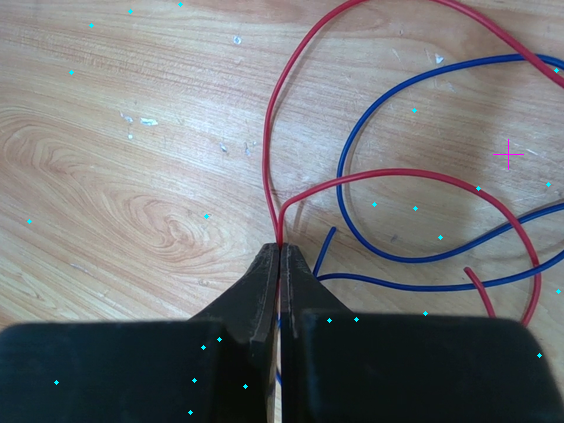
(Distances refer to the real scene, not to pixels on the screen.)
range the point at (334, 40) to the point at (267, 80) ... 0.03 meters
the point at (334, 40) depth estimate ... 0.12 meters
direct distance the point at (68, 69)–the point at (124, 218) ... 0.07 meters
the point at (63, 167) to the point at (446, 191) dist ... 0.18 meters
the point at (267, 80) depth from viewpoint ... 0.14 meters
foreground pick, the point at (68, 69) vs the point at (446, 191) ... The point at (446, 191)
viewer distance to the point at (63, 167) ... 0.19 meters
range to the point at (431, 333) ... 0.03 meters
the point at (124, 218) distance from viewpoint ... 0.18 meters
